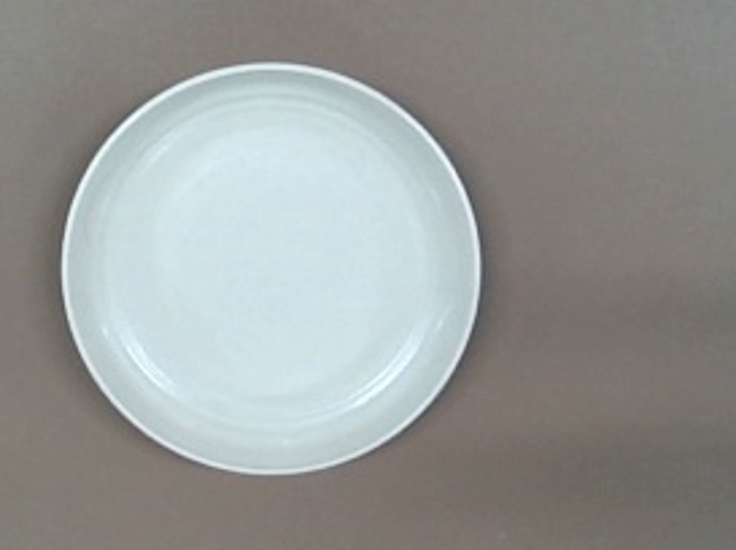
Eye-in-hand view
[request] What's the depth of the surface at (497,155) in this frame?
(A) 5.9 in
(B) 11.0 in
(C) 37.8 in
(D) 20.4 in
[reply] D
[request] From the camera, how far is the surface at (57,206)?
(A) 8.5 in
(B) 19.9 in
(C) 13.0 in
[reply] B
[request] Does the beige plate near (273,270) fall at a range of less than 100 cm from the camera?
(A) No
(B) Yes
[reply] B
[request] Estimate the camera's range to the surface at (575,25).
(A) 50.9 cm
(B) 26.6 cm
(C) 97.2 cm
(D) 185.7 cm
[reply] A
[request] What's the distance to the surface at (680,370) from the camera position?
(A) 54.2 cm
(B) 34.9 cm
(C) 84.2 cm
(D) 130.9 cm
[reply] A
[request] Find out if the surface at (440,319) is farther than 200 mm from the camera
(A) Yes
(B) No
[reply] A
